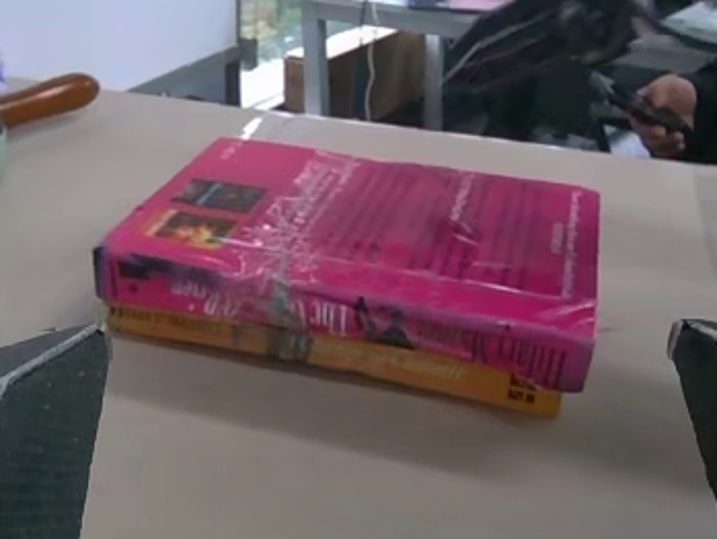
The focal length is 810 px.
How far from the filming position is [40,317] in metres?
0.433

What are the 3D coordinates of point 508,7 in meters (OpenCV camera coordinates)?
(0.084, -0.148, 0.468)

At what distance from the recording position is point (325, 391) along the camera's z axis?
386 millimetres

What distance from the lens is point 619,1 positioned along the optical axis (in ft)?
1.355

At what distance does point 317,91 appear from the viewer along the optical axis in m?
1.484

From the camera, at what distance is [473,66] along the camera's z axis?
47.9 centimetres

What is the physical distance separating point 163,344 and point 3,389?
35.3cm

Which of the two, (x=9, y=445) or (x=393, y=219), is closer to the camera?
(x=9, y=445)

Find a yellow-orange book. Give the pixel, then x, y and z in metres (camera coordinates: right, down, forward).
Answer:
[340, 365], at (-0.009, 0.046, 0.386)

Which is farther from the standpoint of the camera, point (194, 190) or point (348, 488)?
point (194, 190)

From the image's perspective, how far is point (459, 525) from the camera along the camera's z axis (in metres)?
0.311

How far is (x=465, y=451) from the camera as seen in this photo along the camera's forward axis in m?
0.353

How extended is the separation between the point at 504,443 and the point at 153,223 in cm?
20.5

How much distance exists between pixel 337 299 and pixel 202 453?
8.9 cm

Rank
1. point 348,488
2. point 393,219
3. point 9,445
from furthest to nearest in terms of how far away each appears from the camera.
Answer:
point 393,219 > point 348,488 > point 9,445

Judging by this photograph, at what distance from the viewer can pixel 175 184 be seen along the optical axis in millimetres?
460

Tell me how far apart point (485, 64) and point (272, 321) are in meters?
0.204

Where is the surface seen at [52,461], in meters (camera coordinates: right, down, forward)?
(-0.030, 0.019, 0.079)
